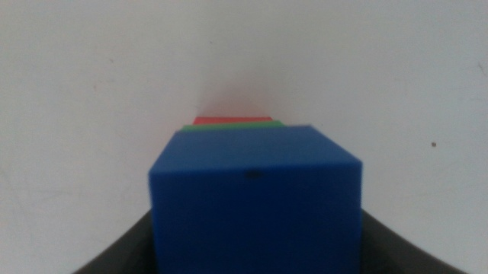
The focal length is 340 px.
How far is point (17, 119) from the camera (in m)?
0.21
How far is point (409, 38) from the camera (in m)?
0.22
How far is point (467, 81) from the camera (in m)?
0.23
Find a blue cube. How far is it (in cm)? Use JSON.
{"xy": [255, 197], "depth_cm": 8.5}
